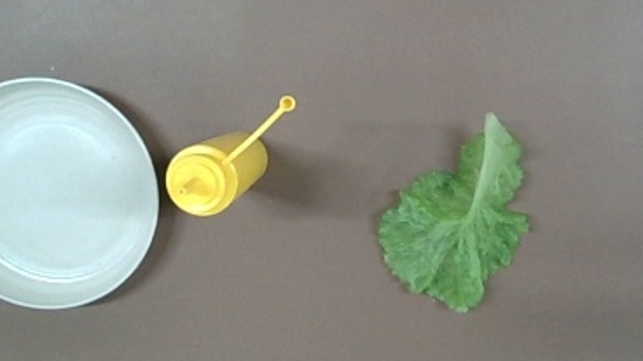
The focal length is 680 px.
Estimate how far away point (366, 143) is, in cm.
58.3
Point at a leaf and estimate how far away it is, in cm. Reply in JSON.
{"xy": [451, 231], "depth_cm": 57.0}
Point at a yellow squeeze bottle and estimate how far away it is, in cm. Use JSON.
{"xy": [210, 173], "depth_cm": 43.3}
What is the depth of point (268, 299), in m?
0.599
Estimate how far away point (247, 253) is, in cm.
59.5
